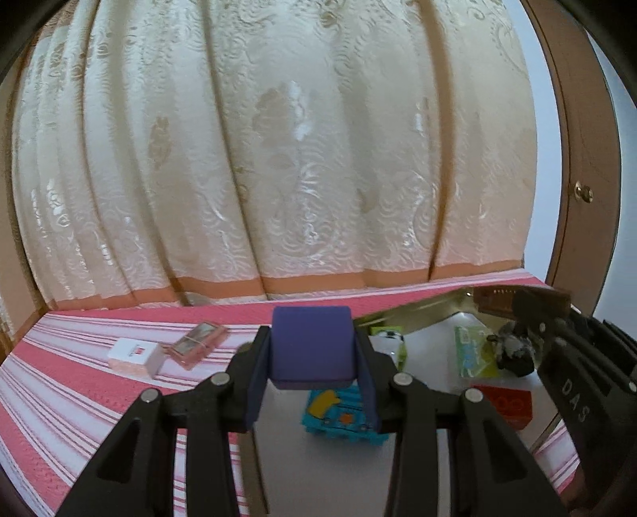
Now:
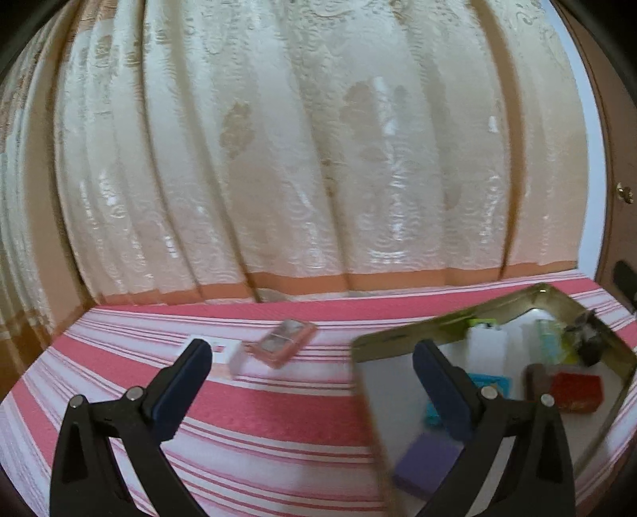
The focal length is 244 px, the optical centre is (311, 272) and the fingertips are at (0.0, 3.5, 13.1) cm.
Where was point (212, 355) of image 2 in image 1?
[133, 357]
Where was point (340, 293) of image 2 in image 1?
[256, 296]
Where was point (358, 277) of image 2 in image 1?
[272, 281]
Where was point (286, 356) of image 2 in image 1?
[195, 359]
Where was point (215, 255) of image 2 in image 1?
[142, 263]
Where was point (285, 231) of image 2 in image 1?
[200, 238]
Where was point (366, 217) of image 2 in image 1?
[276, 223]
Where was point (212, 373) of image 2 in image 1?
[133, 373]
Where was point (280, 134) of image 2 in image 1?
[192, 146]
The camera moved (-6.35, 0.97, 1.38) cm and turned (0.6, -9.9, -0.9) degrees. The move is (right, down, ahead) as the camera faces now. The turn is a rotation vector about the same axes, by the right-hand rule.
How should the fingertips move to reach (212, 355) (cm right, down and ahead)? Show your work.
In image 1: (133, 357)
Lens distortion: too large to triangulate
Depth by eye ≈ 23.6 cm
Right of the camera ≈ -10.6 cm
Down from the camera ≈ 9.0 cm
Offset = (right, down, depth) − fingertips = (-10.6, 9.0, 23.6) − (0.0, 3.5, 13.1) = (-10.6, 5.5, 10.5) cm
Is that point where the fingertips would close? no
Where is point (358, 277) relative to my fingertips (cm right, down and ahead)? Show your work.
In image 1: (272, 281)
Lens distortion: small
With the camera's turn undone = (272, 281) rotated by (-0.6, 9.9, 0.9) degrees = (314, 283)
Parallax in x = 314 − 358 = -44 px
Pixels from centre = 314 − 311 = 3 px
Depth = (focal length × move right − pixels from centre × move ahead) / parallax = (244 × (-6.35) − 3 × 1.38) / (-44) = (-1549.4 − 4.14) / (-44) = -1553.54 / (-44) = 35.3 cm
Right of the camera = (x − centre x) × depth / focal length = (358 − 311) × 35.3 / 244 = 6.8 cm
Down from the camera = (y − centre y) × depth / focal length = (277 − 272) × 35.3 / 244 = 0.7 cm
Offset = (right, down, depth) − fingertips = (6.8, 0.7, 35.3) − (0.0, 3.5, 13.1) = (6.8, -2.8, 22.2) cm
Is that point where the fingertips would close? no
